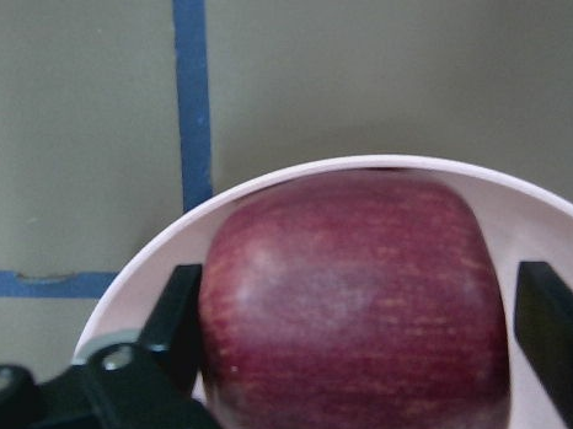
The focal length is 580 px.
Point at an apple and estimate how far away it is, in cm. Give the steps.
Pixel: (353, 318)
Edge pixels: (199, 305), (502, 305)
Span in the image = 502 - 199 = 303 px
Real span ≈ 6.5 cm
Distance = focal length · real span / span in the image = 580 · 6.5 / 303 = 12.4 cm
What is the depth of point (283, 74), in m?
0.177
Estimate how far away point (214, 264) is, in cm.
13.3
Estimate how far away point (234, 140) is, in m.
0.183
